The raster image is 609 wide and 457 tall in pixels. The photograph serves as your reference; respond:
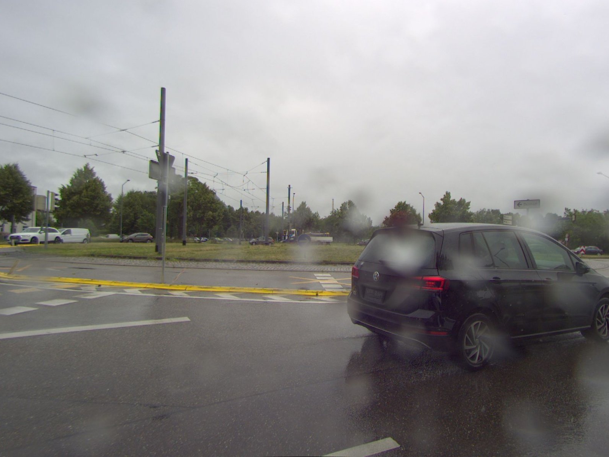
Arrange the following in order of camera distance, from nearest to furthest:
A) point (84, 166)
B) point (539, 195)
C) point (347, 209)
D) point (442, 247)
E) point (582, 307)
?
point (442, 247), point (582, 307), point (539, 195), point (84, 166), point (347, 209)

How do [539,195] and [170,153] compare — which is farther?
[539,195]

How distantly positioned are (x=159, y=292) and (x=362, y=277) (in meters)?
6.88

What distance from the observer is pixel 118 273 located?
10403mm

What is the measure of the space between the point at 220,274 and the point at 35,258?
8.81 m

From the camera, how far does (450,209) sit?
217 feet

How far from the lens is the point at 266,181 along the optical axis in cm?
3755

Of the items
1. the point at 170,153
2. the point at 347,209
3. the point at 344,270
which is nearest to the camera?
the point at 344,270

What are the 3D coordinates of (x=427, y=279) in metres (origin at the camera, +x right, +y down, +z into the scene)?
(1.23, 0.49, 3.73)

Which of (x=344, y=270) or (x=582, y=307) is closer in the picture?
(x=344, y=270)

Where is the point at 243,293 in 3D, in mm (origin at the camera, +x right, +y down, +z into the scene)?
(-1318, 1371, 8168)

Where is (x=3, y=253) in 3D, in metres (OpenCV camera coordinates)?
(-13.32, 1.06, 16.77)

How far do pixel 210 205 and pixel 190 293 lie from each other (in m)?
66.7

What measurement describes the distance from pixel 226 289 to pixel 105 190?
61713mm

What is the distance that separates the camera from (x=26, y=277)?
934 cm

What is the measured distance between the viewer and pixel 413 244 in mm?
3742

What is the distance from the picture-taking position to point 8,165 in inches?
2327

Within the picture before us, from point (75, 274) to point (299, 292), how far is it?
20.6 ft

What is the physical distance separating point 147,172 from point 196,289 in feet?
31.3

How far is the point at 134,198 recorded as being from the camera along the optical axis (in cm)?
7402

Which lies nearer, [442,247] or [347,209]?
[442,247]

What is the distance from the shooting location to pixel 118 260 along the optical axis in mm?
13597

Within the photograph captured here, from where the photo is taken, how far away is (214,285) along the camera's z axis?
8.51 metres
